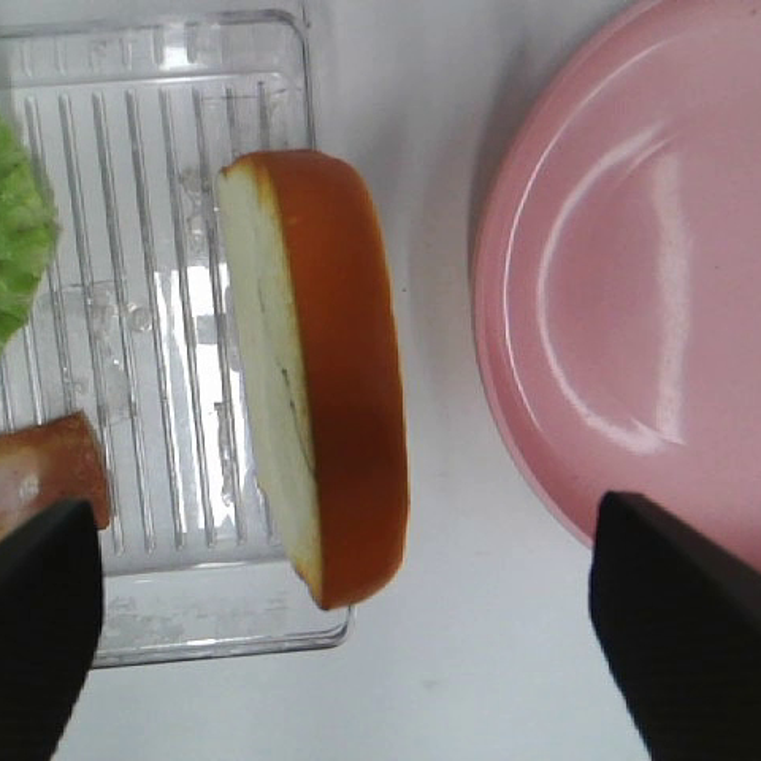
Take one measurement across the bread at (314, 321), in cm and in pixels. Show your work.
True size ≈ 9.1 cm
Edges: (290, 151), (355, 601)
Size in pixels = √((355 − 290)² + (601 − 151)²) = 455 px
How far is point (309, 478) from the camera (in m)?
0.15
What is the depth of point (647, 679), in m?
0.10
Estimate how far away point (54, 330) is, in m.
0.27
